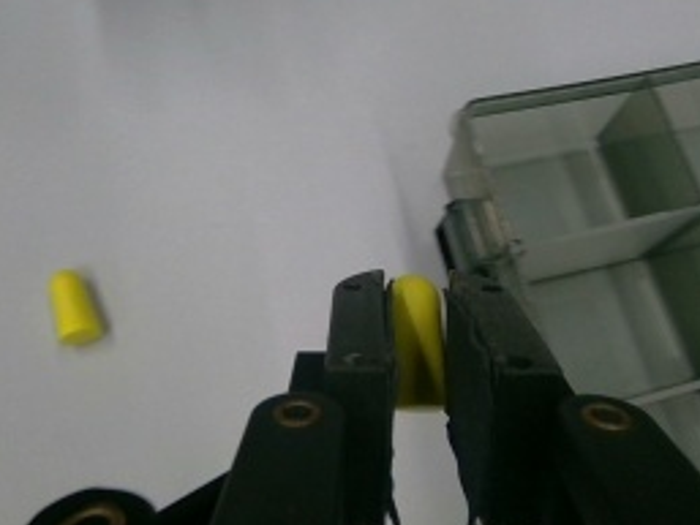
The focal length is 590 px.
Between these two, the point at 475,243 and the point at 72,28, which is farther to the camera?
the point at 72,28

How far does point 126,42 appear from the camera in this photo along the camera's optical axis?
235mm

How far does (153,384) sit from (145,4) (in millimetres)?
155

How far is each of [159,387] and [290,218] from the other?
0.072 m

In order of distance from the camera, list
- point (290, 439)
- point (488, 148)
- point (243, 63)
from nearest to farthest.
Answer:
point (290, 439) → point (488, 148) → point (243, 63)

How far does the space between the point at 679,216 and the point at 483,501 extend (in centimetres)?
13.7

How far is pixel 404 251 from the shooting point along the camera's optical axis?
210mm

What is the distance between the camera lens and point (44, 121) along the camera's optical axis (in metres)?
0.222

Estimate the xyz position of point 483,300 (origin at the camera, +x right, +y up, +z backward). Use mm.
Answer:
(20, -6, -88)

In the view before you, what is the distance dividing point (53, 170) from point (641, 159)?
207 millimetres

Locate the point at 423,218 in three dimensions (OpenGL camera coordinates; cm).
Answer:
(2.7, 1.6, -21.5)

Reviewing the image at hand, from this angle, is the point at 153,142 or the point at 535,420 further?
the point at 153,142

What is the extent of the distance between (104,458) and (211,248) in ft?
0.247

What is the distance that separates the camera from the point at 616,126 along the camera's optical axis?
0.208 metres

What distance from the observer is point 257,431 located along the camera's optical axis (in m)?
0.063

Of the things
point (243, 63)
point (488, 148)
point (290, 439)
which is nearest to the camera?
point (290, 439)

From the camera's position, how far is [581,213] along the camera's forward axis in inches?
8.52

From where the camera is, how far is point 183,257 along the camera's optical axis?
0.676 ft

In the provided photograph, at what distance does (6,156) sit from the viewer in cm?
21.6

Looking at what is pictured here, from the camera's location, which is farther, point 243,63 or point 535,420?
point 243,63

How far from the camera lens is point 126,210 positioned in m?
0.211

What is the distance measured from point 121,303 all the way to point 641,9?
24.2 centimetres

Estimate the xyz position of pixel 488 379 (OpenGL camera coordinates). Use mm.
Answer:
(17, -14, -71)
